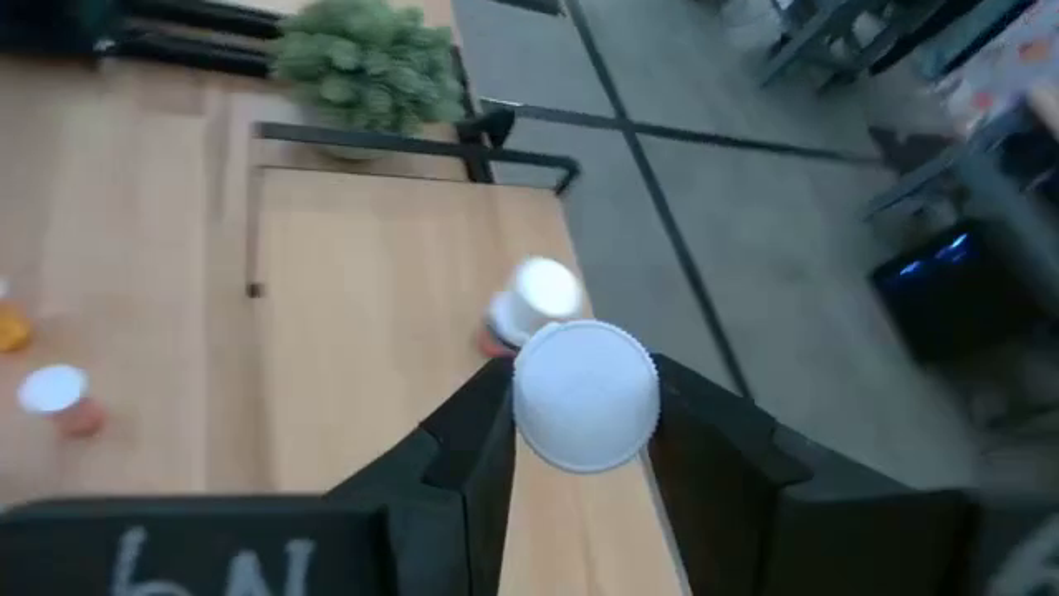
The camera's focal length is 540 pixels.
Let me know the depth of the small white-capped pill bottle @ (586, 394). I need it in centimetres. 9.2 centimetres
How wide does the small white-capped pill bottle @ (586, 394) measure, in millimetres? 26 millimetres
